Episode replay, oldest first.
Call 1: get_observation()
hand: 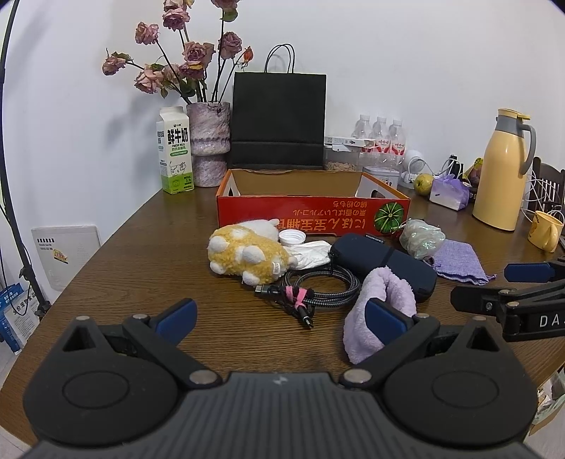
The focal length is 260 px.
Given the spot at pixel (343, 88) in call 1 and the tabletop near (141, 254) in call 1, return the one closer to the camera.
tabletop near (141, 254) in call 1
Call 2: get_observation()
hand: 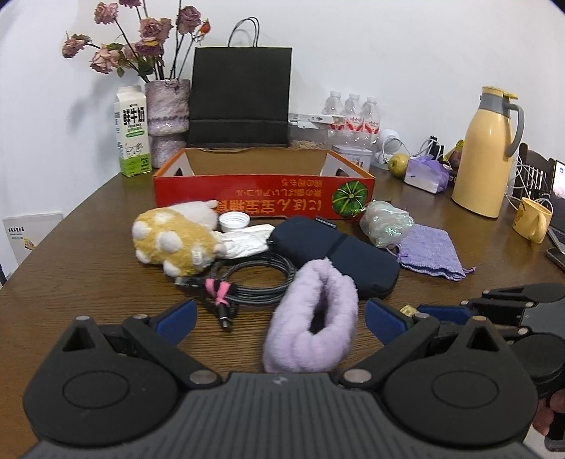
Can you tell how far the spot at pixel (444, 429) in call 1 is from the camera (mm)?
34
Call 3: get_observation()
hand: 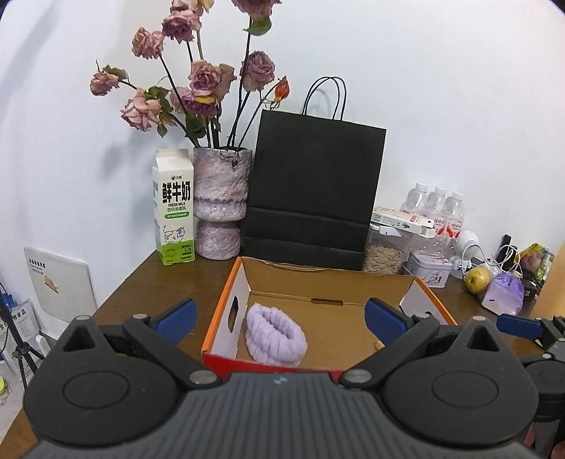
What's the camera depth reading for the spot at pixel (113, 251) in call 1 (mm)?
364
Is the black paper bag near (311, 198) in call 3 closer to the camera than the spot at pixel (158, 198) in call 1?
Yes
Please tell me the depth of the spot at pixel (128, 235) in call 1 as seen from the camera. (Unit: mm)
420
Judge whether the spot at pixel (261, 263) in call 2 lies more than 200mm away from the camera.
Yes
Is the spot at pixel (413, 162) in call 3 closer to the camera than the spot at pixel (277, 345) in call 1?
No
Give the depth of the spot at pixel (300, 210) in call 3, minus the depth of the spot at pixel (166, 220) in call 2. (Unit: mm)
275
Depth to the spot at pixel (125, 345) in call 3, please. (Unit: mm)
79
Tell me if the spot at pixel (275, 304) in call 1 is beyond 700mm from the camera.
No
